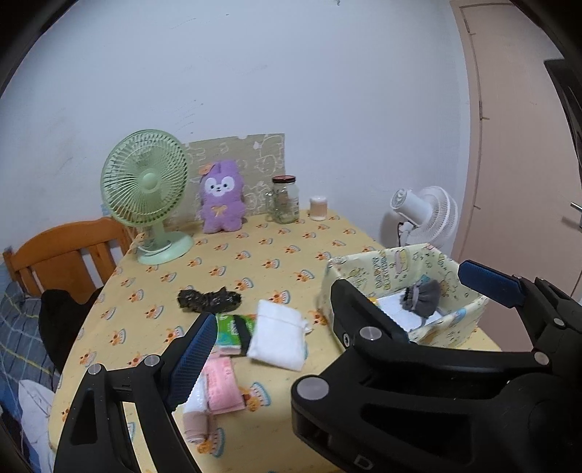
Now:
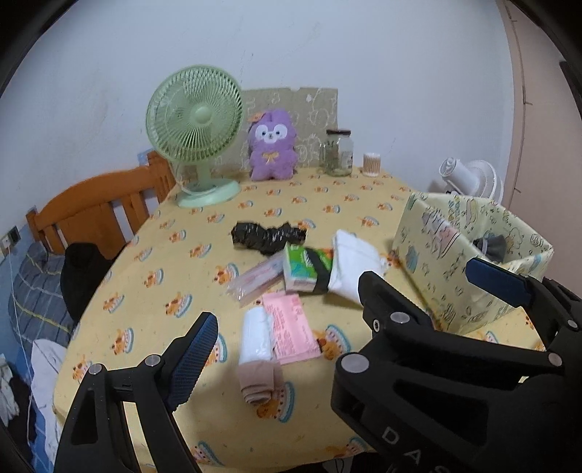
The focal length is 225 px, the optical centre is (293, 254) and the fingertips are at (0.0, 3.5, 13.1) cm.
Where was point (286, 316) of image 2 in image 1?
[218, 376]
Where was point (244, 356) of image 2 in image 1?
[186, 407]
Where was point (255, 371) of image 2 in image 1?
[193, 419]
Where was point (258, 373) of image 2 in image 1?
[195, 421]
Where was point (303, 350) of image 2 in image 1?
[231, 404]
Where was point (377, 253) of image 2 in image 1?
[299, 317]
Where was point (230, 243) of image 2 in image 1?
[177, 307]
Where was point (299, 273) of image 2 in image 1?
[224, 342]
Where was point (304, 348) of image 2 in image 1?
[231, 402]
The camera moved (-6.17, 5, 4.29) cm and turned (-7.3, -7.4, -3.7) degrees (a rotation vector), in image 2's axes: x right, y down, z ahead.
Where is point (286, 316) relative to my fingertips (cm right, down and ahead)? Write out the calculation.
Match in image 1: (218, 376)
Lens distortion: too large to triangulate
Estimated depth ~ 21.8 cm
Right of the camera ~ -0.7 cm
Down from the camera ~ 6.2 cm
Offset = (right, down, depth) - fingertips = (-0.7, 6.2, 21.8) - (0.0, 3.5, 13.1) = (-0.7, 2.7, 8.7) cm
If I closed now, would that point be between the fingertips? no
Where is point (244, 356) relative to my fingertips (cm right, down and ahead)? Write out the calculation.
Match in image 1: (186, 407)
Lens distortion: too large to triangulate
Estimated depth ~ 17.7 cm
Right of the camera ~ -4.2 cm
Down from the camera ~ 8.8 cm
Offset = (right, down, depth) - fingertips = (-4.2, 8.8, 17.7) - (0.0, 3.5, 13.1) = (-4.2, 5.3, 4.6) cm
If I closed now, would that point be between the fingertips? no
